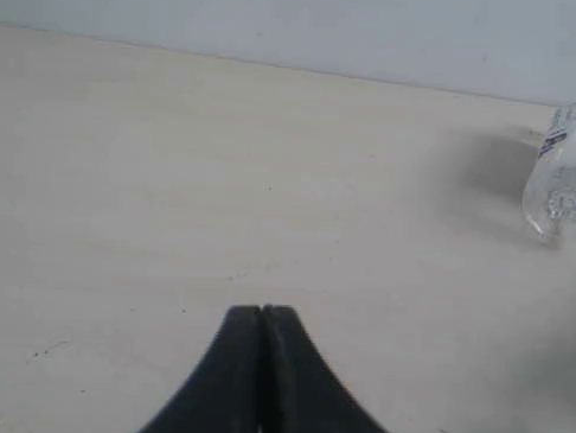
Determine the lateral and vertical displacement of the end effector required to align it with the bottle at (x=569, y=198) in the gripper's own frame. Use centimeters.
22.9 cm to the right, then 8.7 cm down
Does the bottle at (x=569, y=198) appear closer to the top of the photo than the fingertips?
yes
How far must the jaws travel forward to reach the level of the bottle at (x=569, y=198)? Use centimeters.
approx. 31.0 cm
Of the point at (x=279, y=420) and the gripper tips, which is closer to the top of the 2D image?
the gripper tips
